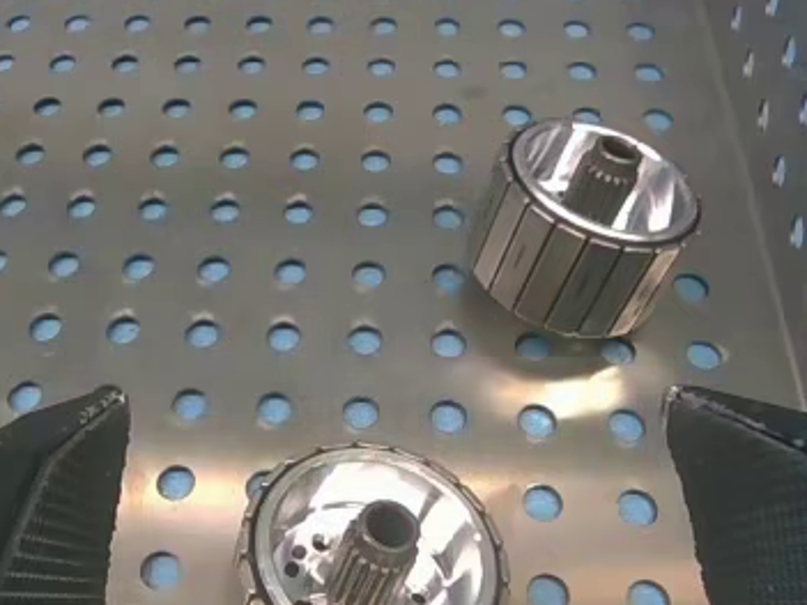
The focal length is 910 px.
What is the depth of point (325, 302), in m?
0.209
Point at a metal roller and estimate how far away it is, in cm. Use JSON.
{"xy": [589, 217], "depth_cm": 17.3}
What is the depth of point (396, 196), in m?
0.226
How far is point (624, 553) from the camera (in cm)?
17.4
